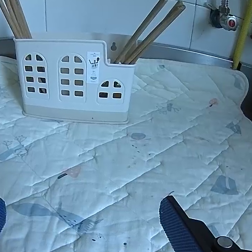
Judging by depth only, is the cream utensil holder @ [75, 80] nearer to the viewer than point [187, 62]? Yes
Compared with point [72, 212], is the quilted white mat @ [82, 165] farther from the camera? Yes
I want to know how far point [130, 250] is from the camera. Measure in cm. 19 cm
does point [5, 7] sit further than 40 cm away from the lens No
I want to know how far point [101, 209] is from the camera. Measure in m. 0.23 m
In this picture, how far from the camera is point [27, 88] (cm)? 34 cm
